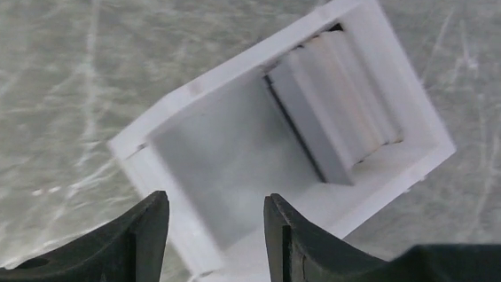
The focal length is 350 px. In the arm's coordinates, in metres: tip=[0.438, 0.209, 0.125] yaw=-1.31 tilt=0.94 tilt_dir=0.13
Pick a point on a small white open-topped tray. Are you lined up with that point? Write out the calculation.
Small white open-topped tray: pixel (214, 151)
Going straight down, the gripper lands at: (197, 184)
Gap right in the image ~ 0.012 m
Gap up in the image ~ 0.025 m
Image right, in the arm's axes = (cos(yaw), sin(yaw)) = (cos(-1.31), sin(-1.31)) = (0.258, -0.966)
Image up, in the arm's axes = (-sin(yaw), cos(yaw)) = (0.966, 0.258)
Move = gap right * image right + gap up * image up = 0.012 * (0.258, -0.966) + 0.025 * (0.966, 0.258) = (0.027, -0.005) m
New position = tip + move = (0.438, 0.209) + (0.027, -0.005) = (0.465, 0.204) m
Length of the move = sqrt(0.027**2 + (-0.005)**2) = 0.027 m
Lined up (within 0.02 m)? 0.027 >= 0.02, so no
